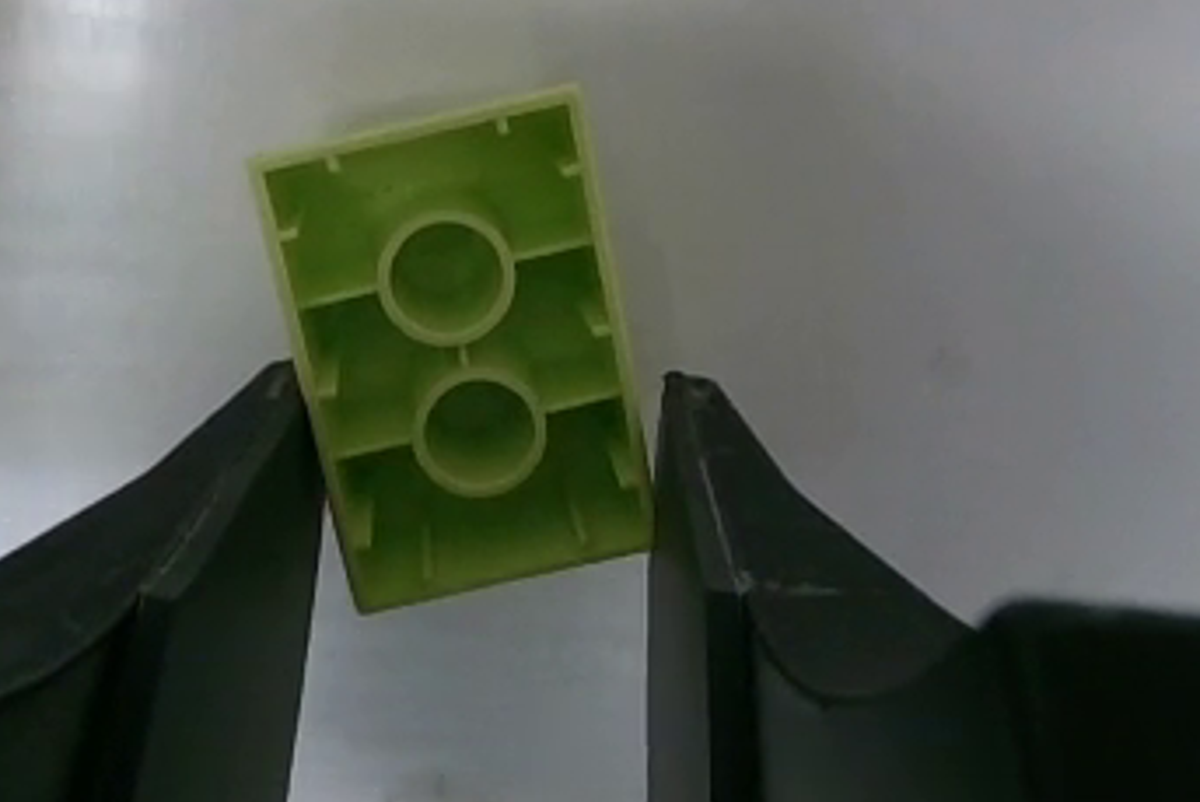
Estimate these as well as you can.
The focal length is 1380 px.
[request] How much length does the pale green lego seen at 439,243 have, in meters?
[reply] It's about 0.047 meters long.
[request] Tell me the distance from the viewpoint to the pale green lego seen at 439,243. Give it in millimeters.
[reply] 134 millimeters or so.
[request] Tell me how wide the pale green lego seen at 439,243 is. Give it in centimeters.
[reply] I'd put it at 3.1 centimeters.
